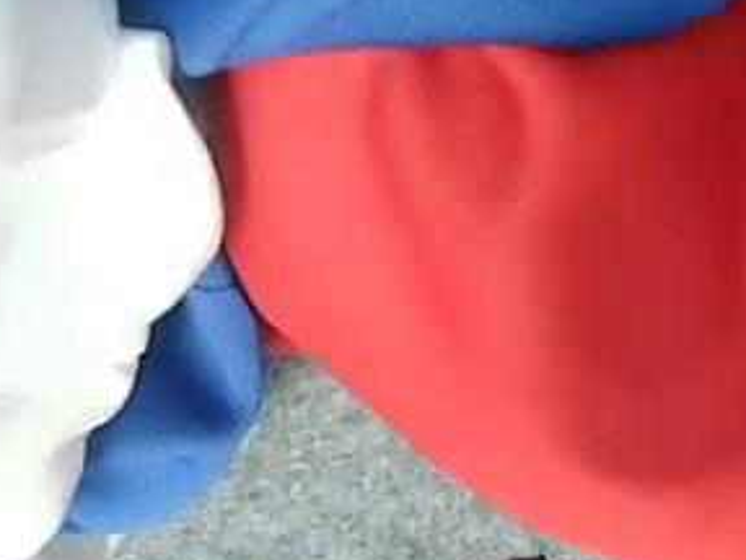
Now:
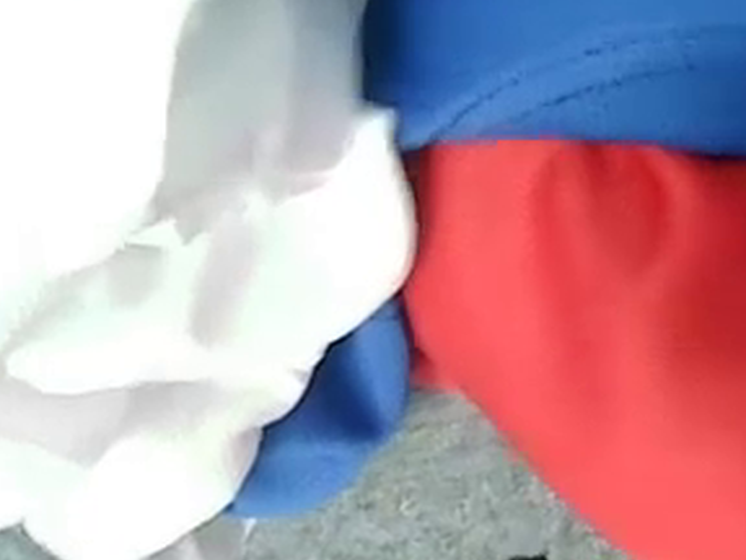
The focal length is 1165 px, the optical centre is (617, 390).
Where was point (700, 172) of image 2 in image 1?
[561, 70]
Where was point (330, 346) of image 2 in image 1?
[153, 327]
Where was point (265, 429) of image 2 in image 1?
[90, 435]
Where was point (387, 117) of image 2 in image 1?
[156, 42]
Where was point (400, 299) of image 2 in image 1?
[225, 262]
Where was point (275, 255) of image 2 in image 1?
[40, 234]
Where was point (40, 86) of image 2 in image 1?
out of view
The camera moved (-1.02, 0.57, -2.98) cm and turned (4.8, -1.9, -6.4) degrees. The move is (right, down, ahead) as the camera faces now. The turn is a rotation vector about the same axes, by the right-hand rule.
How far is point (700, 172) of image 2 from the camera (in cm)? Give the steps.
Same point in image 1: (561, 70)
Lens distortion: small
Without the rotation = (561, 70) rotated by (-4.8, 1.9, 6.4) degrees = (630, 171)
Disparity in x = 630 - 700 = -70 px
Pixels from centre = 630 - 617 = 13 px
Depth = (focal length * move right - pixels from centre * move ahead) / disparity = (1165 * (-1.02) - 13 * (-2.98)) / (-70) = (-1188.3 - (-38.74)) / (-70) = -1149.56 / (-70) = 16.4 cm
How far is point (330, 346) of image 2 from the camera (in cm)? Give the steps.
Same point in image 1: (153, 327)
Lens distortion: small
Without the rotation = (153, 327) rotated by (-4.8, 1.9, 6.4) degrees = (203, 376)
Disparity in x = 203 - 330 = -127 px
Pixels from centre = 203 - 617 = -414 px
Depth = (focal length * move right - pixels from centre * move ahead) / disparity = (1165 * (-1.02) - (-414) * (-2.98)) / (-127) = (-1188.3 - 1233.72) / (-127) = -2422.02 / (-127) = 19.1 cm
